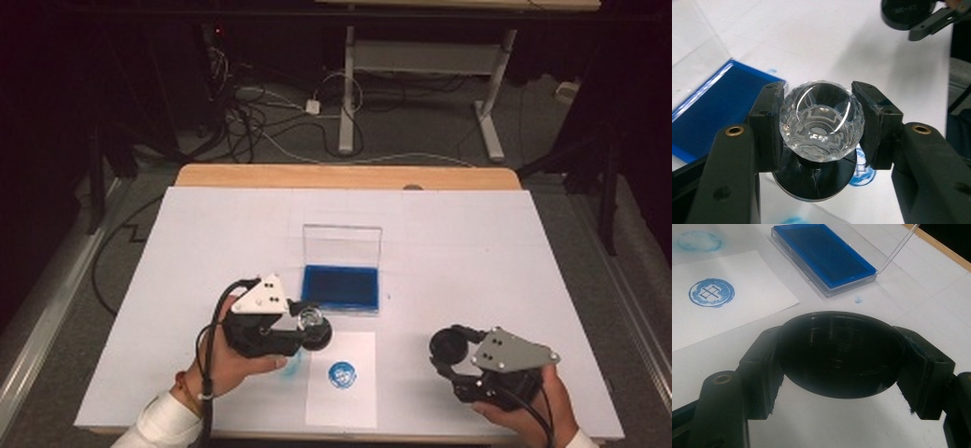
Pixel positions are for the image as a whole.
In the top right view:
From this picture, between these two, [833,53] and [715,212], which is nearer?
[715,212]

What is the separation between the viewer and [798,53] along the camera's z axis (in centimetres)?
30.1

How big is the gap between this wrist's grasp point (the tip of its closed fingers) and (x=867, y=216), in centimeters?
13.0

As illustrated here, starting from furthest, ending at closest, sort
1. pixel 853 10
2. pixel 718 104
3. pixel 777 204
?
pixel 853 10, pixel 718 104, pixel 777 204

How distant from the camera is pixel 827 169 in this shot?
10.8cm

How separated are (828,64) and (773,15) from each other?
6.14 inches

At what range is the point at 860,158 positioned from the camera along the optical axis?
0.215 m

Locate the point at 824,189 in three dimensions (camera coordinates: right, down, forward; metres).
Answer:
(0.002, 0.040, 0.105)

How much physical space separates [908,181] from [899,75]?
9.69 inches

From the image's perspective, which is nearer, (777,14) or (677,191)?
(677,191)

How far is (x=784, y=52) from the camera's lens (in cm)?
30.1

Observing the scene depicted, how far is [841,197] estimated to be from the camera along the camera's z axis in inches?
7.45

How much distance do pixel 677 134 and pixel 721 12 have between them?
10.06 inches

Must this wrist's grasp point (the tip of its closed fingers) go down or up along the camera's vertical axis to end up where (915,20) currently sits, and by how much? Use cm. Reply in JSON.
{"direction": "up", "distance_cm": 8.8}

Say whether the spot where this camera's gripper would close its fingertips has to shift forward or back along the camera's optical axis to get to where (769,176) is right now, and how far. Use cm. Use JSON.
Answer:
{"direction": "forward", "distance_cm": 8.4}

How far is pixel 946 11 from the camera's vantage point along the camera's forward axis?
0.205m

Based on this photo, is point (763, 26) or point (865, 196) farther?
point (763, 26)

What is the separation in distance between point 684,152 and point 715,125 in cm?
3.7

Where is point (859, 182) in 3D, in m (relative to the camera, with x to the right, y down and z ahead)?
(0.036, 0.068, 0.199)

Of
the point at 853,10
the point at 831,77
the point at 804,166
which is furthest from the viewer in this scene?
the point at 853,10

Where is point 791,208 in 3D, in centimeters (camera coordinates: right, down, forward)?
(-2.6, 8.6, 17.9)

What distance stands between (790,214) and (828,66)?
0.196 m

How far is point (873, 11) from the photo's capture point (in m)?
0.392

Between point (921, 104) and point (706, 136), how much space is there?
0.836ft

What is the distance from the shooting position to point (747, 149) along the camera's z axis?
66 millimetres

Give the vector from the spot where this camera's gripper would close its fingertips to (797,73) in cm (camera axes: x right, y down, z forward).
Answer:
(-3.0, -4.9, 16.9)

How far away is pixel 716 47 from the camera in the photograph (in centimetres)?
29.3
